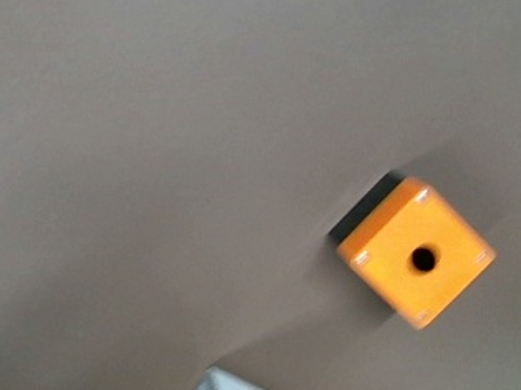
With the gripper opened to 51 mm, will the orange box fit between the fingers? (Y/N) N
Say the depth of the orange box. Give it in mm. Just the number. 438
